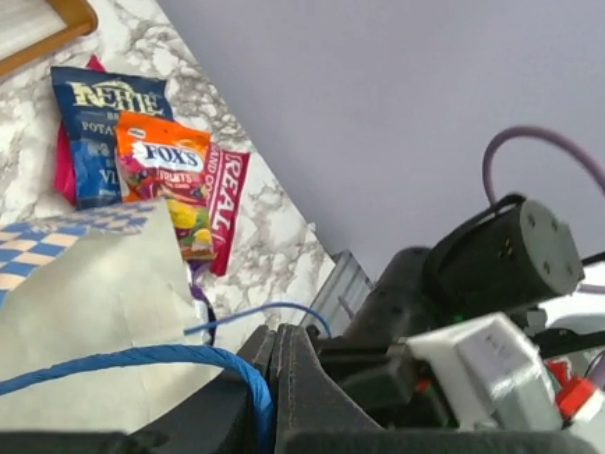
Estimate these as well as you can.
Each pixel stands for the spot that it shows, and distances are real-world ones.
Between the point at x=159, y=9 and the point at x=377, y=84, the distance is 353 mm.
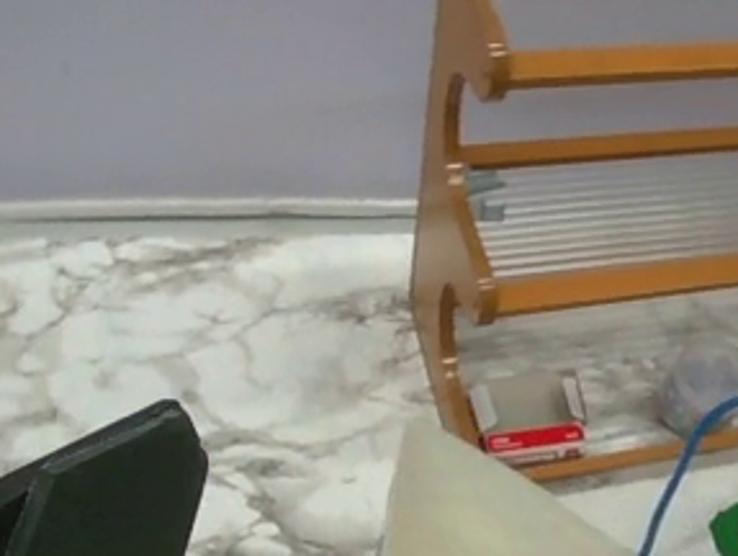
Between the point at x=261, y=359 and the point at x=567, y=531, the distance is 411 mm.
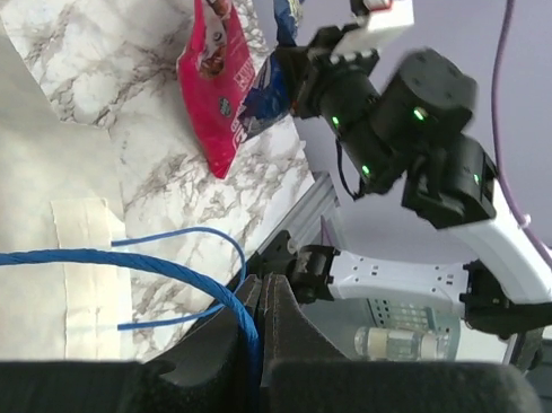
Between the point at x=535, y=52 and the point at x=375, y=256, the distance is 537 mm.
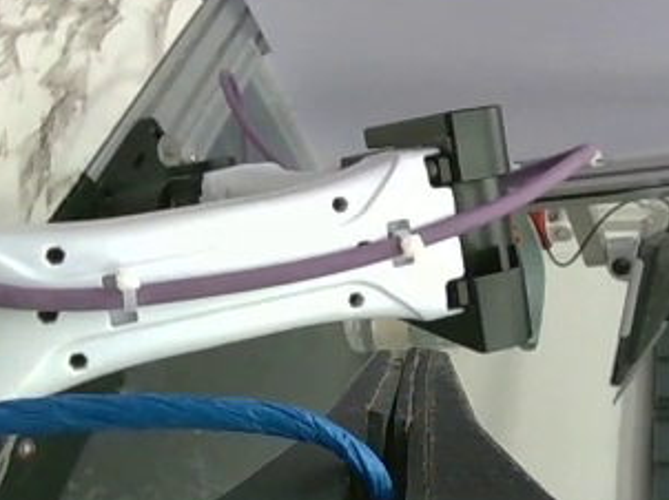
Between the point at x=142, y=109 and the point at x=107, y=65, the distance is 48 mm.
